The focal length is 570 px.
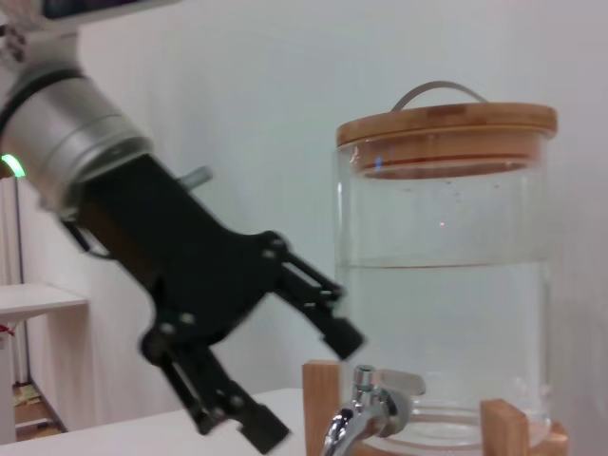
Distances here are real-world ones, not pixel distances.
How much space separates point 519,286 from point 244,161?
63.2 centimetres

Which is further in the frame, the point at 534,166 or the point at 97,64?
the point at 97,64

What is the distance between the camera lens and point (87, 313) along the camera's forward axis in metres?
1.69

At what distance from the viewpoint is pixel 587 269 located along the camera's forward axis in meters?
0.49

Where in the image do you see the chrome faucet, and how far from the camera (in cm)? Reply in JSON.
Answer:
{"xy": [356, 409], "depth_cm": 35.6}

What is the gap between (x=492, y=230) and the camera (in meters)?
0.35

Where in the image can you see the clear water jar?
(445,276)

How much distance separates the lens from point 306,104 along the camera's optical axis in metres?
0.79

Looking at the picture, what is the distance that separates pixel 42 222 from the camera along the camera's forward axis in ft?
6.86

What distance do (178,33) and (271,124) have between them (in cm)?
34.3

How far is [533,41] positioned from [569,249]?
0.19 meters

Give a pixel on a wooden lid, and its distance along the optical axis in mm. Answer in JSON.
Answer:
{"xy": [446, 127], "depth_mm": 335}

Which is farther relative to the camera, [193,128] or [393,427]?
[193,128]

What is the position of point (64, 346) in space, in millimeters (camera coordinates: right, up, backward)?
(-822, -383, -1936)

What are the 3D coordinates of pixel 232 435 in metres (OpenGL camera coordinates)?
(-0.097, -0.252, -0.713)

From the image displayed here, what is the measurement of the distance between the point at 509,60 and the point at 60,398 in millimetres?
1976

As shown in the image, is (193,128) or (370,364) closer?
(370,364)

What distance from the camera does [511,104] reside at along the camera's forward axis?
0.34m

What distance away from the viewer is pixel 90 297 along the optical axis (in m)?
1.66

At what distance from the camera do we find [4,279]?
8.144 ft
